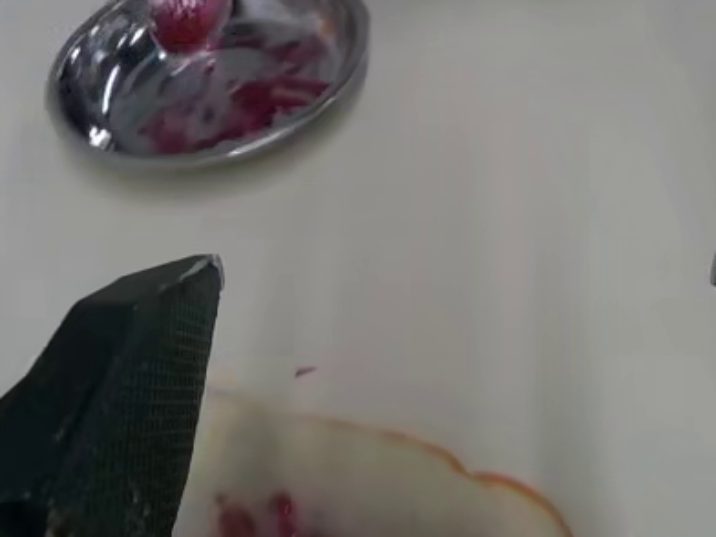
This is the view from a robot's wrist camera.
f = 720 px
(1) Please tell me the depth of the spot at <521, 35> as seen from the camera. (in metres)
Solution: 0.32
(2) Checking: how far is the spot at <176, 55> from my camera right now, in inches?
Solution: 13
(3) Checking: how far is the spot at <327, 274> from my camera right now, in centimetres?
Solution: 26
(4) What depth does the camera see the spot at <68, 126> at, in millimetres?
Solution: 299
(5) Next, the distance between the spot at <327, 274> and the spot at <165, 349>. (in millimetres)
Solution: 181
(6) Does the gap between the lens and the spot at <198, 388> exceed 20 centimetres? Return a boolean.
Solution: False
